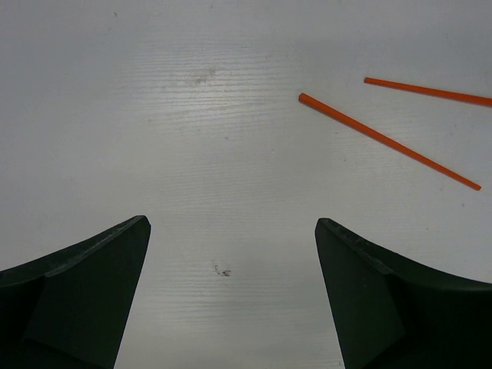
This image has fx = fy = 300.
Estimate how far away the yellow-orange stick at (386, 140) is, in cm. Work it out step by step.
Real span ~ 18.8 cm
Edges: (299, 96), (480, 188)
Span in pixels = sqrt((480 - 299)**2 + (188 - 96)**2) = 203 px
Depth = focal length * real span / span in pixels = 300 * 18.8 / 203 = 27.8 cm
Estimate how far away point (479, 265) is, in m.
0.28
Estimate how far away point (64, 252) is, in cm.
9.6
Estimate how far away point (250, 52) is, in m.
0.28
